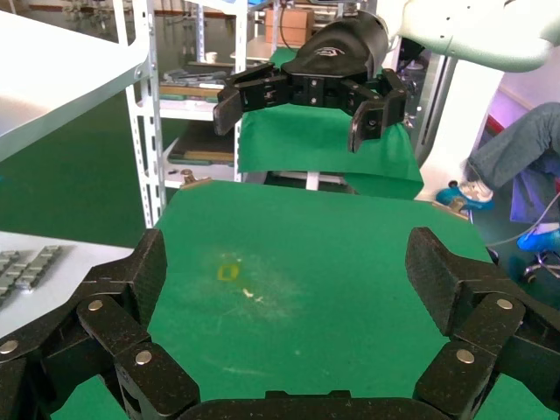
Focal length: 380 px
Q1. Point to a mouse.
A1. This photo doesn't show any mouse.

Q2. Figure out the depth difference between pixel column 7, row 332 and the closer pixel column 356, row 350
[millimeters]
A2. 99 mm

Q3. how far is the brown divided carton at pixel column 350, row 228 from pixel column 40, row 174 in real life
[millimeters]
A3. The camera can't see the brown divided carton from here.

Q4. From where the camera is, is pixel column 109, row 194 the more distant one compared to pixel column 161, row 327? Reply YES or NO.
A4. YES

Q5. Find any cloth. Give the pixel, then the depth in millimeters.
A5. column 279, row 289, 568 mm

